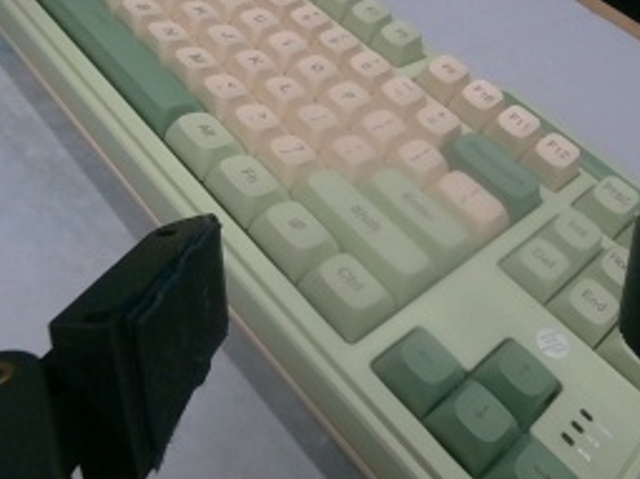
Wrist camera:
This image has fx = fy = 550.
The Ctrl key near (350,299) measures 0.02 meters across.
The straight-line distance between the green space bar near (149,86) and the keyboard near (422,211) is 0.10 meters.
Of the keyboard and the Ctrl key near (350,299), the shallower in depth is the Ctrl key.
Measured from the camera, the green space bar is 0.18 meters away.
